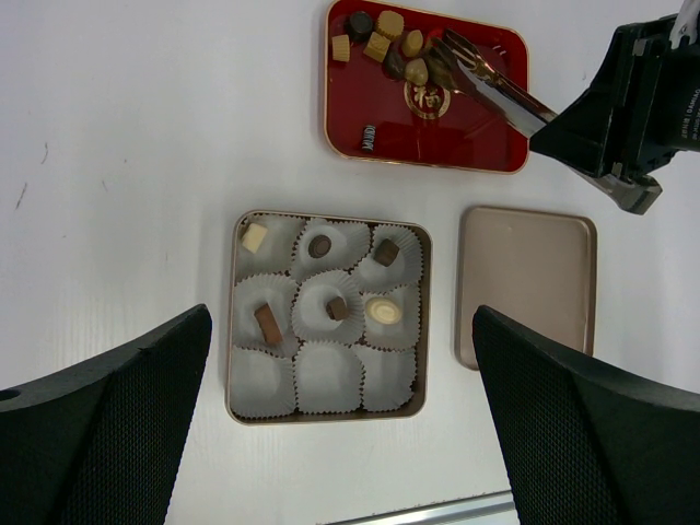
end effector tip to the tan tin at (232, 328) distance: 26.6 cm.
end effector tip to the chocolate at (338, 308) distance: 26.5 cm.
